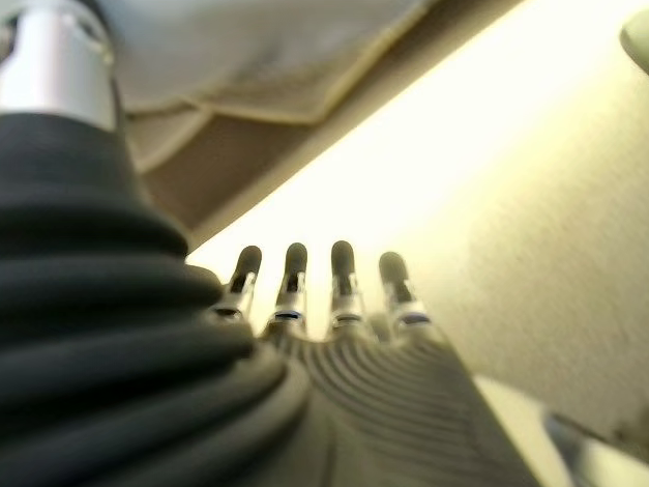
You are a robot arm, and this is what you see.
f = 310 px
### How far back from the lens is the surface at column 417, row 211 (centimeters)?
Approx. 32 cm

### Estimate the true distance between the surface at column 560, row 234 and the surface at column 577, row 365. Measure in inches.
Approx. 5 in

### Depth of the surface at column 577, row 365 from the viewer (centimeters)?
Approx. 30 cm

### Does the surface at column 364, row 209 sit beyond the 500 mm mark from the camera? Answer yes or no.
No

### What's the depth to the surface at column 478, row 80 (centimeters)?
Approx. 33 cm

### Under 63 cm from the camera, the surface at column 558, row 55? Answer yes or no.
Yes

